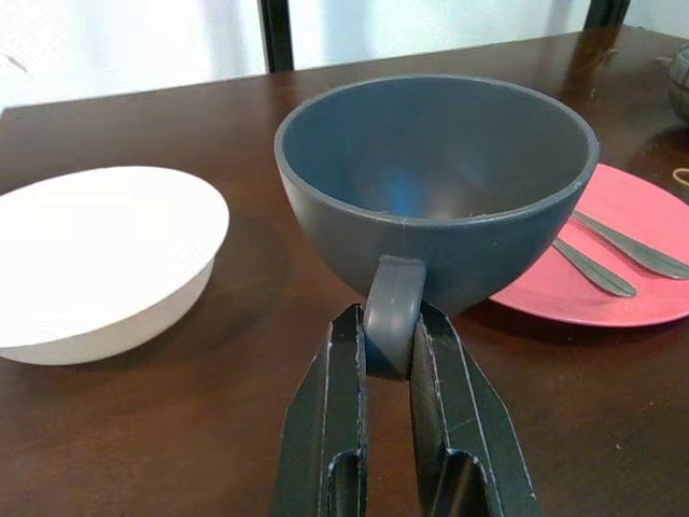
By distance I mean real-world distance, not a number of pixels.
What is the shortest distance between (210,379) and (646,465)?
8.50 inches

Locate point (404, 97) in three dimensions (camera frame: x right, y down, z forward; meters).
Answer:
(0.022, -0.063, 0.172)

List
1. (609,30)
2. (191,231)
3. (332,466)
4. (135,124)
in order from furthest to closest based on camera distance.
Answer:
1. (609,30)
2. (135,124)
3. (191,231)
4. (332,466)

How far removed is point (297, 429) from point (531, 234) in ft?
0.23

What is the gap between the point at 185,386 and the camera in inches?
8.96

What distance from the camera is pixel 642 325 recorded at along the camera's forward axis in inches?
9.65

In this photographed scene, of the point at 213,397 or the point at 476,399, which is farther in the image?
the point at 213,397

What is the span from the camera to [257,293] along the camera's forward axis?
0.919ft

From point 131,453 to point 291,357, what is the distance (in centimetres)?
8.9

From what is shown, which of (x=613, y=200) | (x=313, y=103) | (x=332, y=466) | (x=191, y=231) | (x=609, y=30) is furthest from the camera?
(x=609, y=30)

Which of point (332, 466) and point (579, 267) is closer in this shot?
point (332, 466)

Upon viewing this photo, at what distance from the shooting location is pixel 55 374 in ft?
0.76

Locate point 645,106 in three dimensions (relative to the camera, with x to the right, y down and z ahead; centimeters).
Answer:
(36.8, -18.7, 53.5)

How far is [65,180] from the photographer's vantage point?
0.28 metres

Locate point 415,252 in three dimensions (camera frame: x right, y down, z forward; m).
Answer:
(0.016, -0.001, 0.103)

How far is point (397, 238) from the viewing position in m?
0.10

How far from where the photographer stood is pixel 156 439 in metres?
0.20

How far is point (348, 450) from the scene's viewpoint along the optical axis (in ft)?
0.21

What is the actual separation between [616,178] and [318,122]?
30.9cm

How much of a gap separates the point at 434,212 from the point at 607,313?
0.484 ft

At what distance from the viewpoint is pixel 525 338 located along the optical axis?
0.25 m
